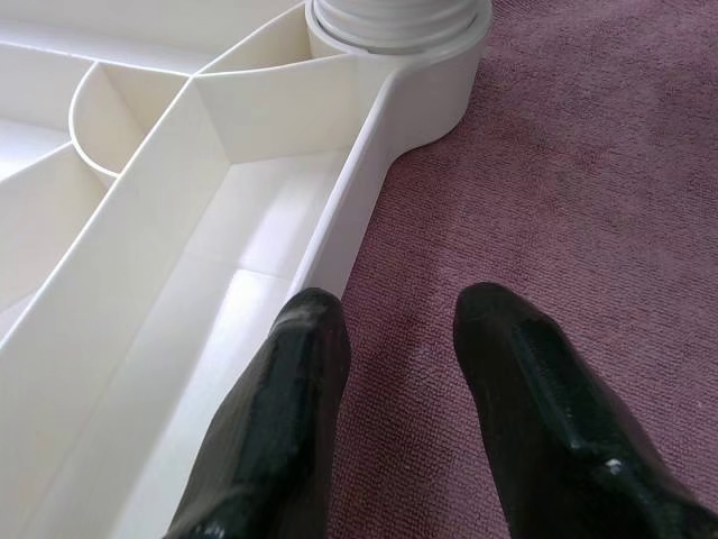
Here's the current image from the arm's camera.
range to the spot at [181, 160] ... 15.0 cm.
camera range to the spot at [467, 25] ... 14.1 cm.
the spot at [343, 119] depth value ... 15.6 cm.
camera range to the spot at [484, 16] ... 14.4 cm.
the spot at [153, 423]–the spot at [467, 25] distance ... 14.9 cm.
depth reading for the spot at [383, 55] ... 14.1 cm.
lens-to-spot at [153, 423] distance ... 12.5 cm.
